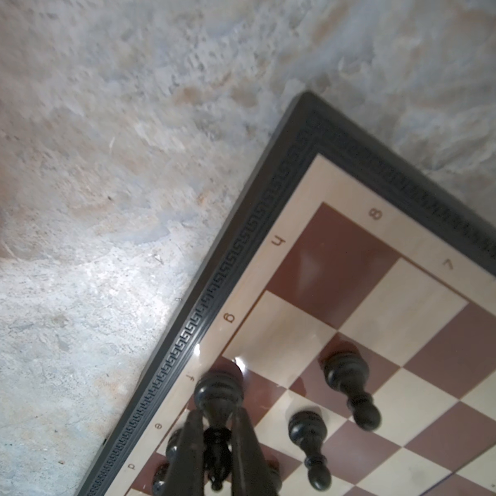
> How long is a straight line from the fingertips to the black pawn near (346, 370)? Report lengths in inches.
2.0 inches
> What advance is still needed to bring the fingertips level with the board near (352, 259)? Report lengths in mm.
20 millimetres
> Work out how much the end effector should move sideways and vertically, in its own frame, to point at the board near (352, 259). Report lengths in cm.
Right 4.5 centimetres, up 4.9 centimetres
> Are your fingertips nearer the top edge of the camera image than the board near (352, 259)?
No
